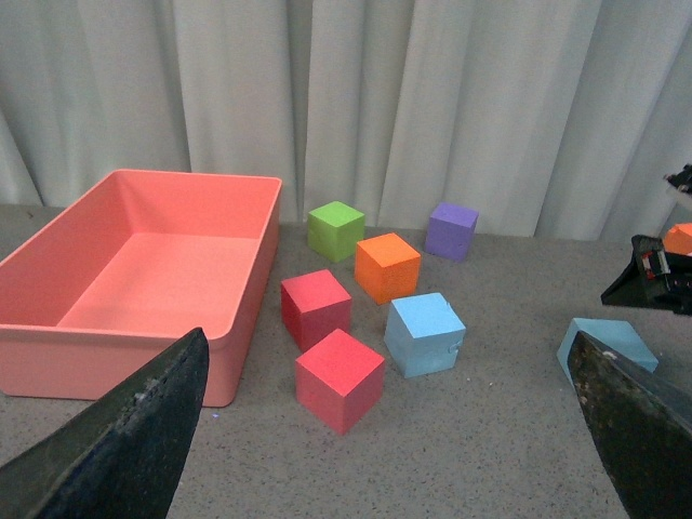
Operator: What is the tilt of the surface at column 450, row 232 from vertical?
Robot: 3 degrees
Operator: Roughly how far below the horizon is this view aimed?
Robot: 32 degrees
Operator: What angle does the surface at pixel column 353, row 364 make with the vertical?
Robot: 89 degrees
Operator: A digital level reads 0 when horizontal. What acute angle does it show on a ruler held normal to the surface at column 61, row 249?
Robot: 2 degrees
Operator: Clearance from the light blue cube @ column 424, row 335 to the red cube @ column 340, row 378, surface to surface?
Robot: 1.5 inches
